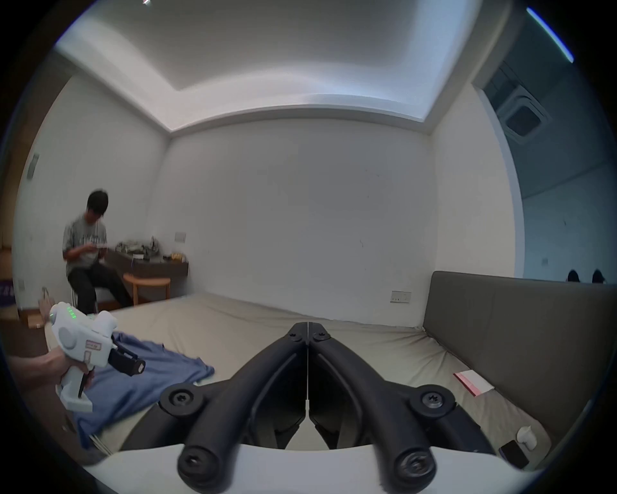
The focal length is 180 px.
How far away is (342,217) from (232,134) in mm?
1525

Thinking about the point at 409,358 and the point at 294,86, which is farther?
the point at 294,86

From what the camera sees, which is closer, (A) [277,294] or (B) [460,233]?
(B) [460,233]

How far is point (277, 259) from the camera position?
1489 mm

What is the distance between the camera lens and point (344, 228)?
1.435 m

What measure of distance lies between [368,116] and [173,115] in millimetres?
2641

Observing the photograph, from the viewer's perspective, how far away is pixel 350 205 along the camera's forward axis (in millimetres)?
1442

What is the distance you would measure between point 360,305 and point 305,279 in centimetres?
48.5

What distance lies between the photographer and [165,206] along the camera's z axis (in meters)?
1.734

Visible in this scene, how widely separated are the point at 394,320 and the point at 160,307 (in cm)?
175.6

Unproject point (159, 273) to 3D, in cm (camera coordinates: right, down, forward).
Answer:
(-129.3, 22.4, 123.5)

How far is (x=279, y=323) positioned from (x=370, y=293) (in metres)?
0.737

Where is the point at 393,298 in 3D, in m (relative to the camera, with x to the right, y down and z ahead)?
(0.686, 0.410, 1.340)

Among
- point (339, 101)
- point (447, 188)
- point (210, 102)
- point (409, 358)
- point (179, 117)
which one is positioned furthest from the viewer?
point (179, 117)

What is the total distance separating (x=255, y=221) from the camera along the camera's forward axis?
1.541 m

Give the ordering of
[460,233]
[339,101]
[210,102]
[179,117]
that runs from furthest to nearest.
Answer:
[179,117] → [210,102] → [339,101] → [460,233]

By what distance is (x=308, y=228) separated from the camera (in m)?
1.473

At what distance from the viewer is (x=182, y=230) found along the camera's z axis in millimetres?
1657

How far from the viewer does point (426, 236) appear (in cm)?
133.3

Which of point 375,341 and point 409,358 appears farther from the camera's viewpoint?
point 375,341

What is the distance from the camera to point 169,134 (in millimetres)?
1738

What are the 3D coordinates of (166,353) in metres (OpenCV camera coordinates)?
(-0.590, 0.441, 0.518)

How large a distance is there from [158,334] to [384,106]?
2497 mm
